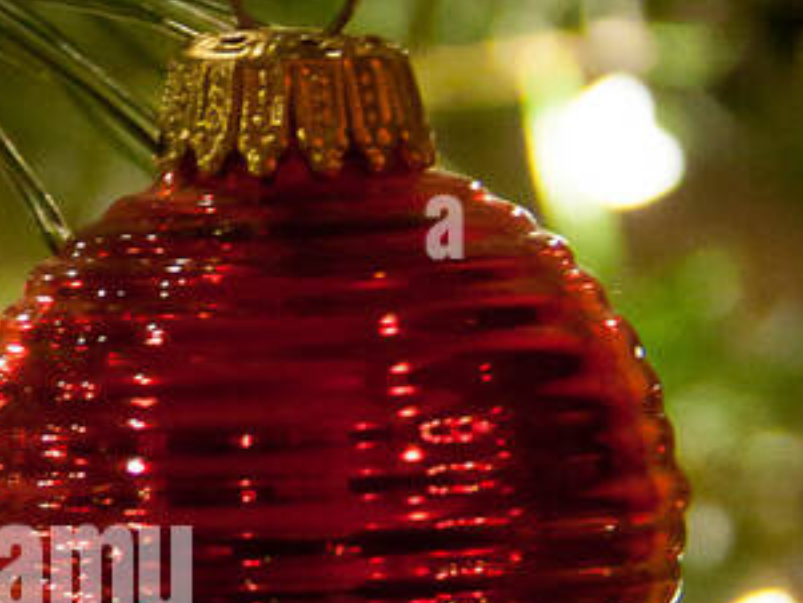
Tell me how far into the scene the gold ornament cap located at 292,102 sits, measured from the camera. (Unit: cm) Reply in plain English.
The gold ornament cap located at 292,102 has a depth from the camera of 23.0 centimeters.
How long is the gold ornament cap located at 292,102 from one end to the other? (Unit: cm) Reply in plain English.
At full length, the gold ornament cap located at 292,102 measures close to 1.4 centimeters.
